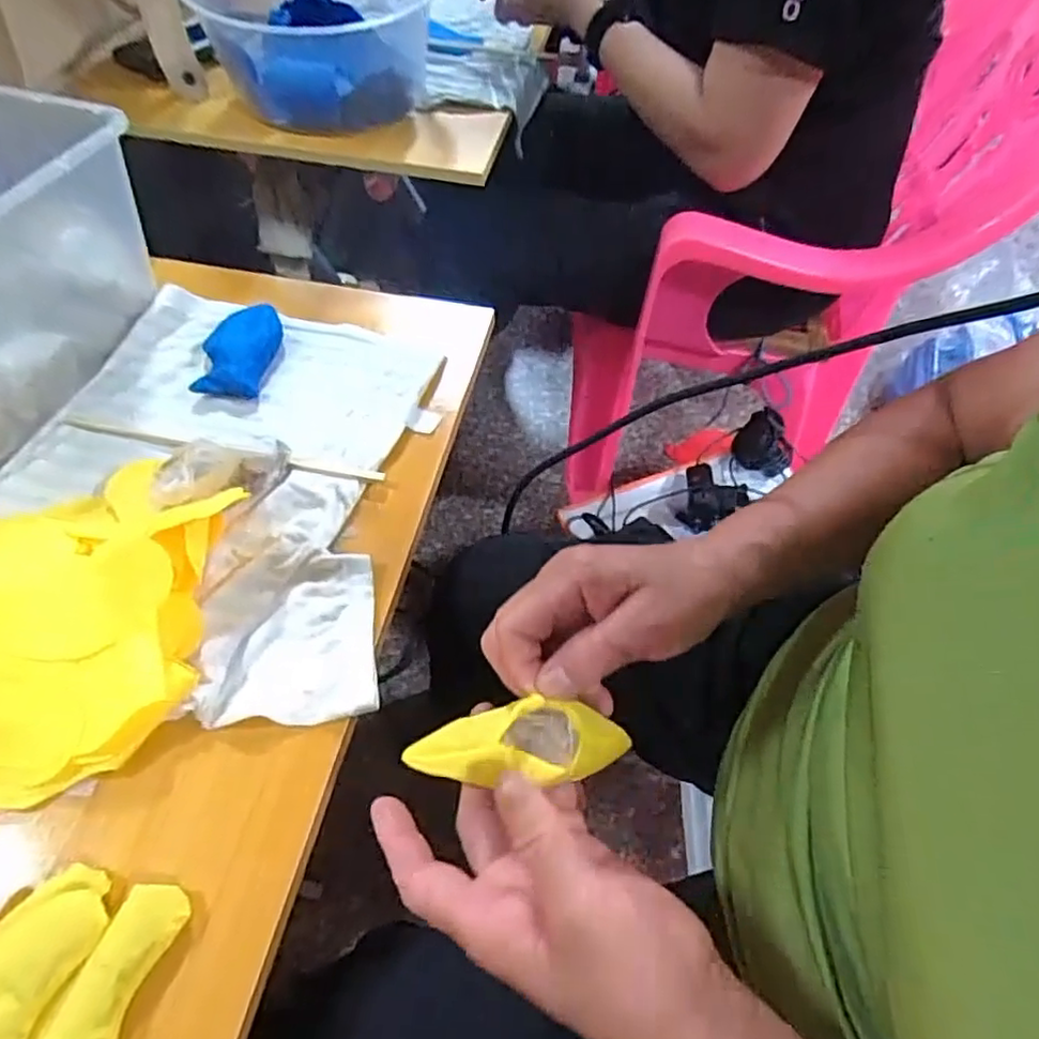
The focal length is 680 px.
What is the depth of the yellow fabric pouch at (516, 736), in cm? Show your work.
Opposite edges: (403, 751), (630, 746)
Actual span ≈ 10.1 cm
Span in the image = sqrt((630 - 403)^2 + (751 - 746)^2) = 227 px
Depth = focal length * actual span / span in the image = 680 * 10.1 / 227 = 30.3 cm
